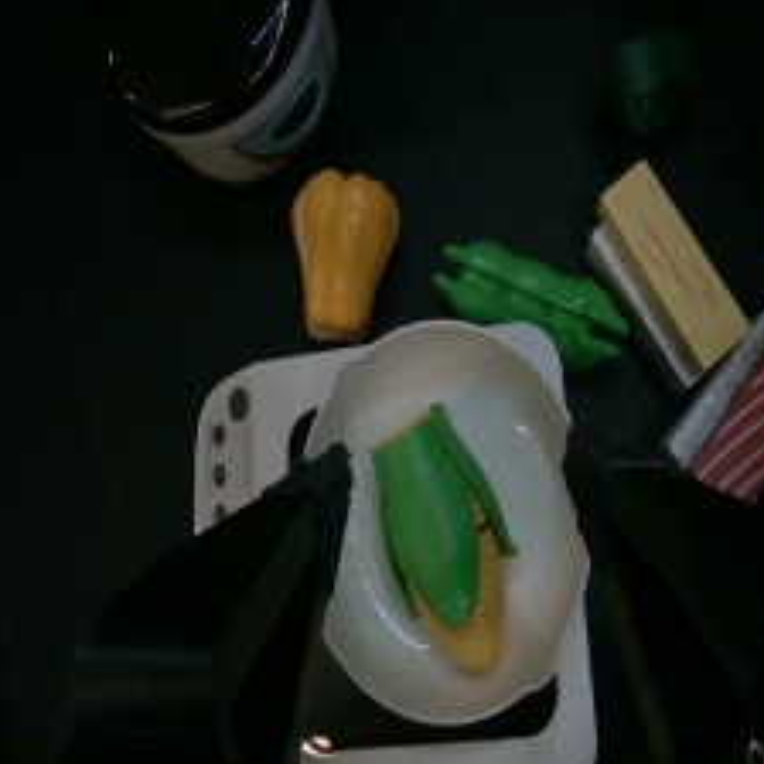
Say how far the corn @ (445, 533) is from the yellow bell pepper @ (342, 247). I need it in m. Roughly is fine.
approx. 0.11 m

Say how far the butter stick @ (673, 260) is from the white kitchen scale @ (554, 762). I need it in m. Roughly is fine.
approx. 0.18 m

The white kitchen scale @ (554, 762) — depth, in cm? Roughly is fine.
approx. 24 cm

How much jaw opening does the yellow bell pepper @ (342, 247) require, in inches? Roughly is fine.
approx. 2 in

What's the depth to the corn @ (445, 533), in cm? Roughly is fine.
approx. 22 cm

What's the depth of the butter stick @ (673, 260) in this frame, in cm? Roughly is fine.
approx. 24 cm

